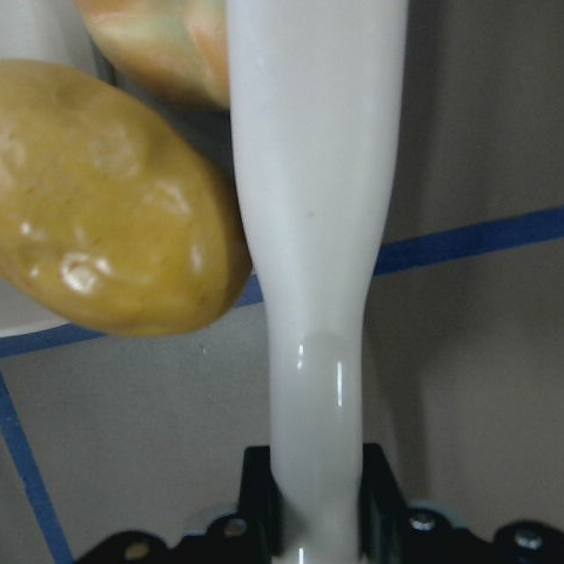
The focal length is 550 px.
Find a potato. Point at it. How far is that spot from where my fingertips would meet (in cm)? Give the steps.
Where the fingertips would meet: pixel (312, 480), depth: about 16.0 cm
Potato: pixel (69, 185), depth: about 13.4 cm
Forward = object depth - fingertip depth = 13.4 - 16.0 = -2.6 cm
Right of the fingertips: about -6.1 cm
Down from the fingertips: about -8.2 cm
Straight-line distance = sqrt(forward^2 + right^2 + down^2) = sqrt((-2.6)^2 + (-6.1)^2 + (-8.2)^2) = 10.5 cm
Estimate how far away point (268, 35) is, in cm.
11.3
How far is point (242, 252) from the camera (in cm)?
14.7
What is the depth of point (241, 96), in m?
0.12
